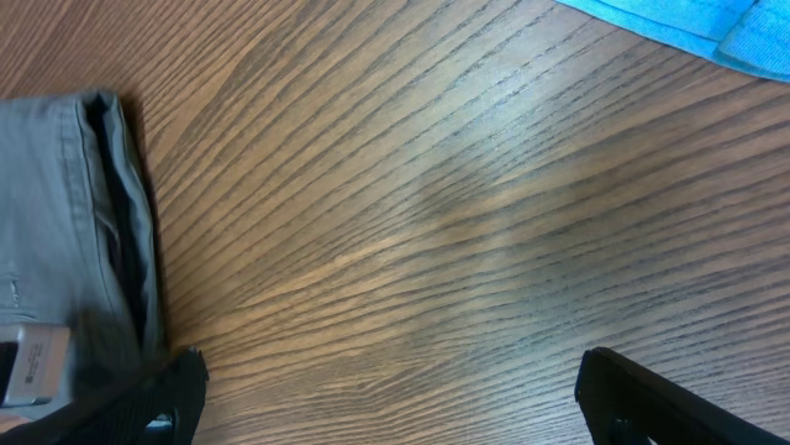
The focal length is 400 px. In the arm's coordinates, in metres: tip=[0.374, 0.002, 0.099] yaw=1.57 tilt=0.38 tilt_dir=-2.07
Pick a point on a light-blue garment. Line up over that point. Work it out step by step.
Light-blue garment: at (733, 31)
Going straight down, the gripper lands at: (467, 241)
Error right in the image ≈ 0.086 m
Error up in the image ≈ 0.085 m
Image right, in the arm's axes = (cos(yaw), sin(yaw)) = (cos(1.57), sin(1.57)) = (0.001, 1.000)
Image up, in the arm's axes = (-sin(yaw), cos(yaw)) = (-1.000, 0.001)
Move = error right * image right + error up * image up = 0.086 * (0.001, 1.000) + 0.085 * (-1.000, 0.001) = (-0.085, 0.086) m
New position = tip + move = (0.374, 0.002) + (-0.085, 0.086) = (0.289, 0.088) m
Length of the move = sqrt((-0.085)^2 + 0.086^2) = 0.121 m
Lined up before moving (within 0.02 m)? 0.121 >= 0.02, so no
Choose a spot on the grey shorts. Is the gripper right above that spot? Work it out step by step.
Grey shorts: at (78, 260)
Going straight down, the gripper lands at: (467, 241)
Error right in the image ≈ -0.262 m
Error up in the image ≈ -0.037 m
Image right, in the arm's axes = (cos(yaw), sin(yaw)) = (cos(1.57), sin(1.57)) = (0.001, 1.000)
Image up, in the arm's axes = (-sin(yaw), cos(yaw)) = (-1.000, 0.001)
Move = error right * image right + error up * image up = -0.262 * (0.001, 1.000) + (-0.037) * (-1.000, 0.001) = (0.037, -0.262) m
New position = tip + move = (0.374, 0.002) + (0.037, -0.262) = (0.411, -0.260) m
Length of the move = sqrt(0.037^2 + (-0.262)^2) = 0.265 m
Lined up (within 0.02 m)? 0.265 >= 0.02, so no
